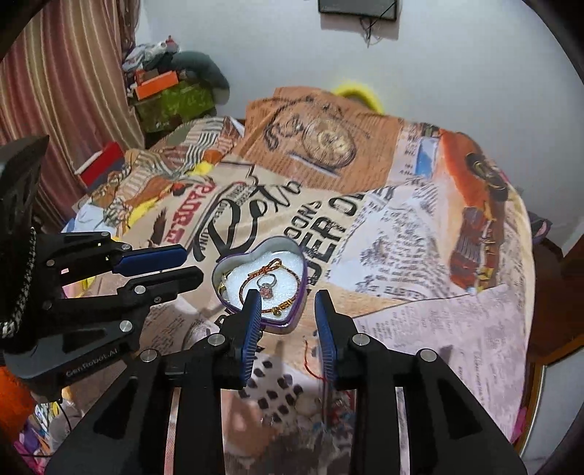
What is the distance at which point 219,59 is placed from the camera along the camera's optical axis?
1.148m

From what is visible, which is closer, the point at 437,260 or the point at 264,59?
the point at 437,260

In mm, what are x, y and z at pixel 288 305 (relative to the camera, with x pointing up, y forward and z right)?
(-61, 211, 4)

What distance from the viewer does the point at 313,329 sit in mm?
204

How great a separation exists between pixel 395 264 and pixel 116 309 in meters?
0.268

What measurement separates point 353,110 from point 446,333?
59.0cm

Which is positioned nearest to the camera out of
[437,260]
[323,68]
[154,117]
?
[437,260]

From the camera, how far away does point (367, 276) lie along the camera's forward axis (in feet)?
0.795

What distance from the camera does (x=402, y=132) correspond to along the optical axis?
0.546 m

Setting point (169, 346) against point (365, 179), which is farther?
point (365, 179)

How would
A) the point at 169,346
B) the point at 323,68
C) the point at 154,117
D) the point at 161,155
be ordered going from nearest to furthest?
the point at 169,346 < the point at 161,155 < the point at 323,68 < the point at 154,117

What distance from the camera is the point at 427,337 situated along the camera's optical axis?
173 millimetres

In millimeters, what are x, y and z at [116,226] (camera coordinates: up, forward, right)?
(48, 569, -532)

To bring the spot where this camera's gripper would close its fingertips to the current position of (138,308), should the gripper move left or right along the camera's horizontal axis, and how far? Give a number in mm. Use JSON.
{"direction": "left", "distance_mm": 80}

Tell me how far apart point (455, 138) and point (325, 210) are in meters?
0.530

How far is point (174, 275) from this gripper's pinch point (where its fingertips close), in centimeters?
7.3

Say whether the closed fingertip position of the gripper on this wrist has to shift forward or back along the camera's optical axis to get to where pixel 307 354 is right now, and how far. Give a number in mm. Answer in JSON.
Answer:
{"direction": "forward", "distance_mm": 43}

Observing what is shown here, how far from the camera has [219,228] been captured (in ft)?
0.966

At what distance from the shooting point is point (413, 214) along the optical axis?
0.295m

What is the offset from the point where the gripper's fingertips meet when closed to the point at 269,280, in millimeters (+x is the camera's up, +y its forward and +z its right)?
(-4, 104, -17)

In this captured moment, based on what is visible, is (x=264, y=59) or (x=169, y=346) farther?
(x=264, y=59)

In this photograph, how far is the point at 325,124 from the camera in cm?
48.1

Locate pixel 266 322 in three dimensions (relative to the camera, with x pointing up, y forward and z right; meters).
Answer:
(-0.073, 0.196, -0.016)

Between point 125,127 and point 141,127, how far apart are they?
142 mm

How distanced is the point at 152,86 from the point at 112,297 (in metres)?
1.500

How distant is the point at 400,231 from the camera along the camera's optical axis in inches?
10.97

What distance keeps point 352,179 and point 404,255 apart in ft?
0.850
